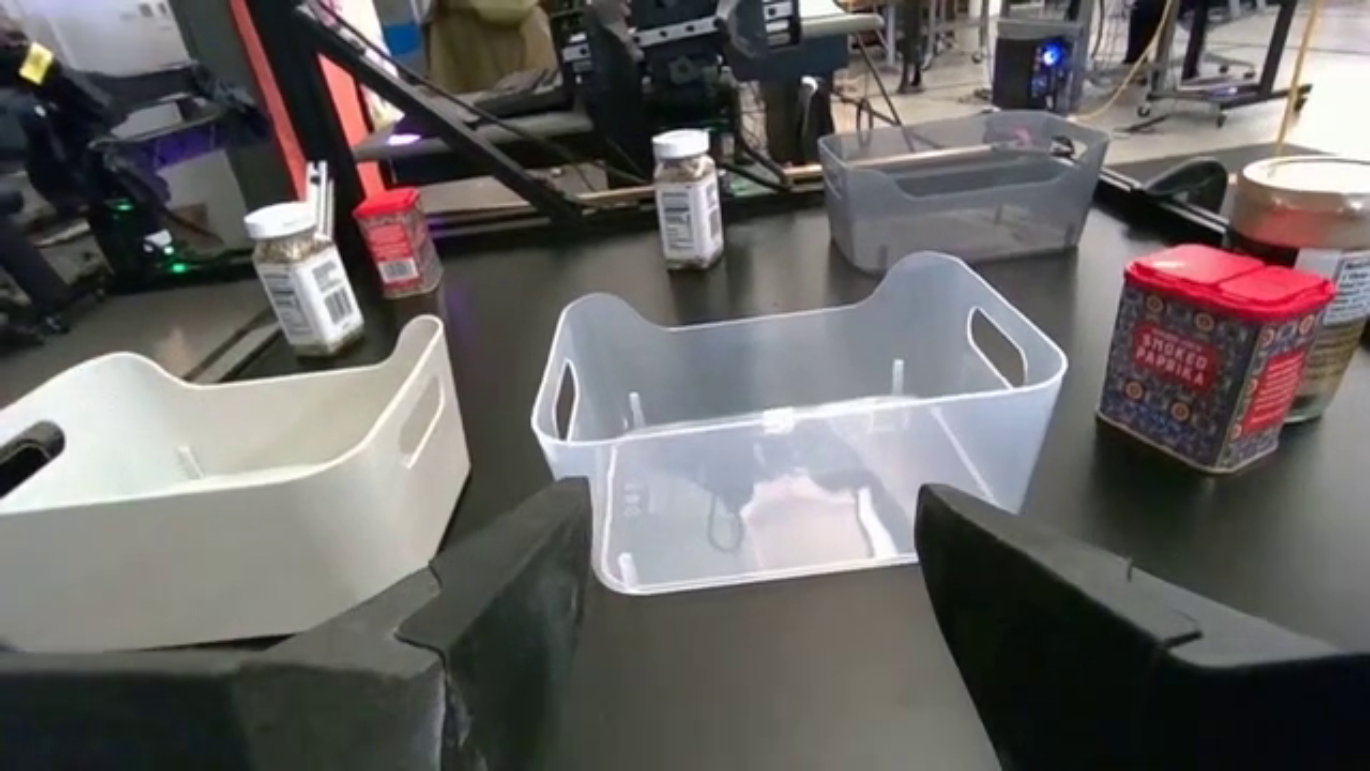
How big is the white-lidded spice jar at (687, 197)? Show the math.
Real size ≈ 11.1 cm
Edges: (680, 132), (695, 268)
Size in pixels = √((695 - 680)² + (268 - 132)²) = 137 px
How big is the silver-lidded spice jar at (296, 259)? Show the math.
Real size ≈ 12.4 cm
Edges: (276, 205), (332, 353)
Size in pixels = √((332 - 276)² + (353 - 205)²) = 158 px
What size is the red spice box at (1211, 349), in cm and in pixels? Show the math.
Real size ≈ 9.2 cm
Edges: (1182, 459), (1237, 255)
Size in pixels = √((1237 - 1182)² + (459 - 255)²) = 211 px
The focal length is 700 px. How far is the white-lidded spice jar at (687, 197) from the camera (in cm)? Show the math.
Distance = focal length × real size / size in pixels = 700 × 11.1 / 137 = 56.7 cm
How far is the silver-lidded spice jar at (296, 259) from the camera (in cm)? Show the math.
Distance = focal length × real size / size in pixels = 700 × 12.4 / 158 = 54.9 cm
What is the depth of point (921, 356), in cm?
36.5
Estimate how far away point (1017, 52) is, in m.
3.70
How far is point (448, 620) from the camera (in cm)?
6.3
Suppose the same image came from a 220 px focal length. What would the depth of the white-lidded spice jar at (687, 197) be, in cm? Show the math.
Distance = focal length × real size / size in pixels = 220 × 11.1 / 137 = 17.8 cm
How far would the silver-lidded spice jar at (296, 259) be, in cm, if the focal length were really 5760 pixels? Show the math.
Distance = focal length × real size / size in pixels = 5760 × 12.4 / 158 = 452.1 cm
